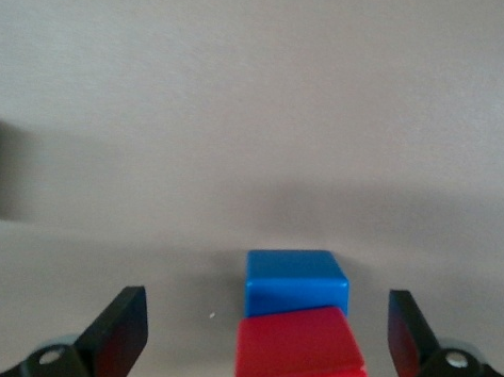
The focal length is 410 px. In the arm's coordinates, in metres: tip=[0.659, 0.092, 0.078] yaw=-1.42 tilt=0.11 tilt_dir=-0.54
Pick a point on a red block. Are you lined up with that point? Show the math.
Red block: pixel (297, 354)
Going straight down, the gripper lands at: (270, 263)
Gap right in the picture ≈ 0.010 m
Gap up in the picture ≈ -0.022 m
Picture right, in the arm's axes = (cos(yaw), sin(yaw)) = (cos(-1.42), sin(-1.42)) = (0.150, -0.989)
Picture up, in the arm's axes = (-sin(yaw), cos(yaw)) = (0.989, 0.150)
Move = gap right · picture right + gap up · picture up = 0.010 · (0.150, -0.989) + (-0.022) · (0.989, 0.150) = (-0.020, -0.013) m
Target = tip + move = (0.659, 0.092) + (-0.020, -0.013) = (0.639, 0.079) m
Distance to move = √((-0.020)² + (-0.013)²) = 0.024 m
Lined up (within 0.02 m)? 0.024 ≥ 0.02, so no
